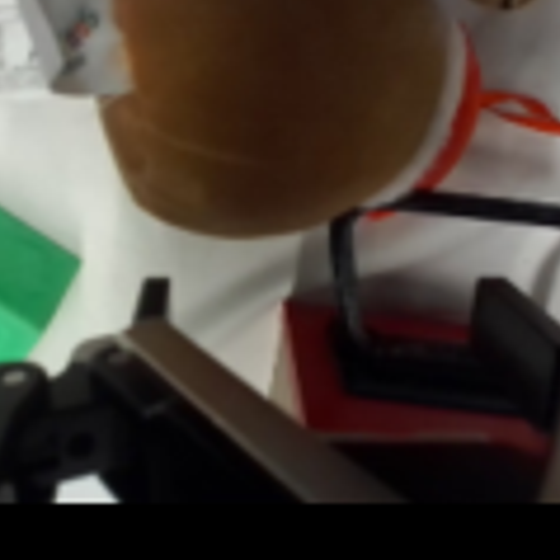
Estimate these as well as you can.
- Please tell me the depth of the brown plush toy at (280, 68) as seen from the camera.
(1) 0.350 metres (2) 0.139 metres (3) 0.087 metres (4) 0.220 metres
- (2) 0.139 metres
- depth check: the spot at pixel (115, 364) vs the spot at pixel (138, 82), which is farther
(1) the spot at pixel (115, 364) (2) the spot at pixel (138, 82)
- (2) the spot at pixel (138, 82)
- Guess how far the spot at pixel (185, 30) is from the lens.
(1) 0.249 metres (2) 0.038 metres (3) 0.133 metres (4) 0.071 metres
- (3) 0.133 metres
